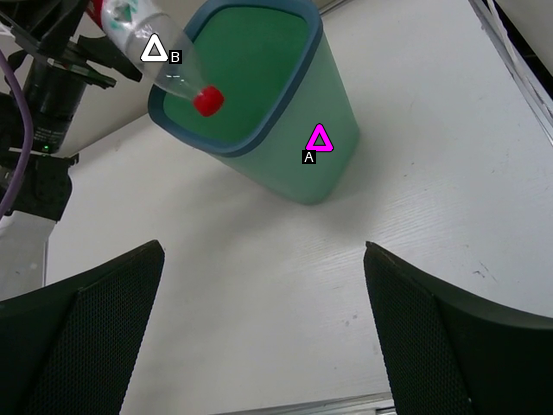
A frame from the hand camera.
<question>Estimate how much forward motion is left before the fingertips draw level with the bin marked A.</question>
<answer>28.7 cm</answer>
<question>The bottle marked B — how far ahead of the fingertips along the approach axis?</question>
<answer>26.2 cm</answer>
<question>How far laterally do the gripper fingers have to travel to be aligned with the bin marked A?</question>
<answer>right 6.3 cm</answer>
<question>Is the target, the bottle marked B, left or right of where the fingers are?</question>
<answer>left</answer>
